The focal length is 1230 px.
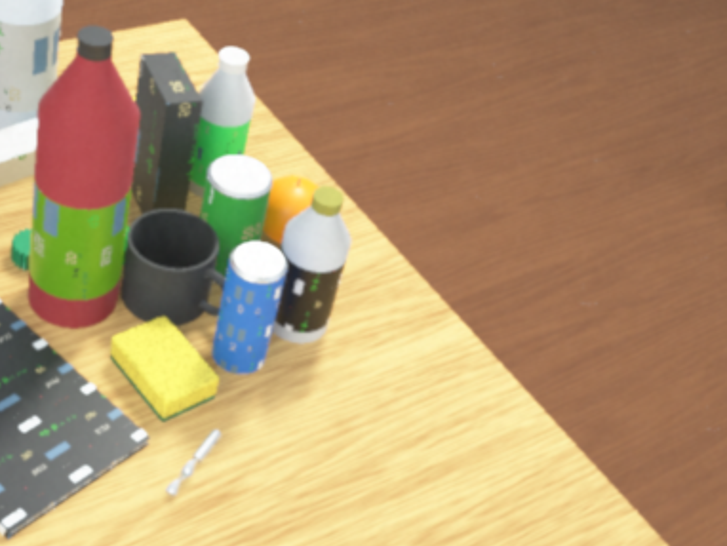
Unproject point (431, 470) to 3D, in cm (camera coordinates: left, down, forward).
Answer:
(-6.3, 18.6, 116.5)

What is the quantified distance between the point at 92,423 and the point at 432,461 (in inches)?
12.59

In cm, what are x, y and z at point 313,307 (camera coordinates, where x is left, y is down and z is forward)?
(5.0, 3.4, 121.4)

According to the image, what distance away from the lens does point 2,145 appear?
1314mm

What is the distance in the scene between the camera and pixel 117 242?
3.769ft

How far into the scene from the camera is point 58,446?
108.2cm

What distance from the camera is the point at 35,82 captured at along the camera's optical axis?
1336 millimetres

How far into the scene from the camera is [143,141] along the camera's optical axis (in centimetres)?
129.2

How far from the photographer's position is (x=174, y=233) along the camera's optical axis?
4.113ft

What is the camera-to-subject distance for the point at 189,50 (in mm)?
1583

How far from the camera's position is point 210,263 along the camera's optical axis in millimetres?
1196

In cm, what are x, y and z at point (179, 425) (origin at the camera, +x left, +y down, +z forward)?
(17.0, 14.1, 113.9)

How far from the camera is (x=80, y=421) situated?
110.6cm
